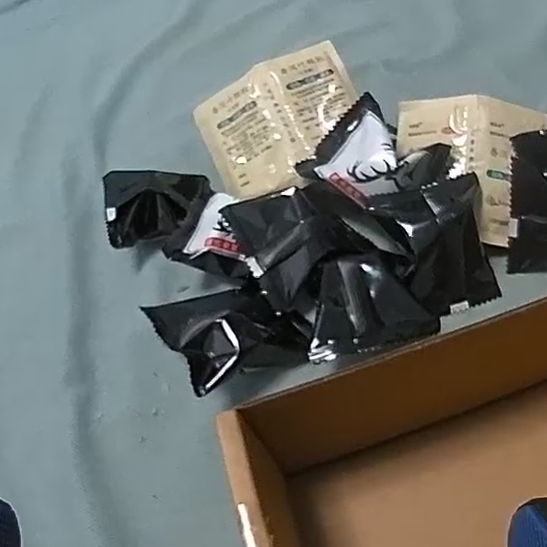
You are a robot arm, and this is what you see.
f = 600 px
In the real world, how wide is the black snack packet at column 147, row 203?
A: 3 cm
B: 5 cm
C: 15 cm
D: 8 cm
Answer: B
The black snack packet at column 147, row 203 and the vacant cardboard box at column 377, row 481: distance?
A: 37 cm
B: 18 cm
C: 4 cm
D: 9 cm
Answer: B
